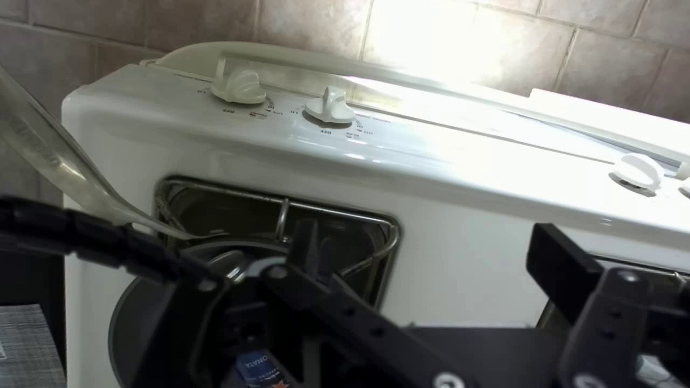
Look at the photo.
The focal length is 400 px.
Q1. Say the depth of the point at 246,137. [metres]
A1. Looks like 0.324 metres.

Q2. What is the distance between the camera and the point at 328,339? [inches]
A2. It's 3.5 inches away.

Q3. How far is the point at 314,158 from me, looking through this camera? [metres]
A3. 0.329 metres, roughly.

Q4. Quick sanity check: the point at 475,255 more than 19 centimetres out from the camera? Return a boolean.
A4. True

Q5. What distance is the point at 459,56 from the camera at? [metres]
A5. Its depth is about 0.652 metres.

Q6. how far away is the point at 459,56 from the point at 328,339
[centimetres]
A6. About 64.9 centimetres.

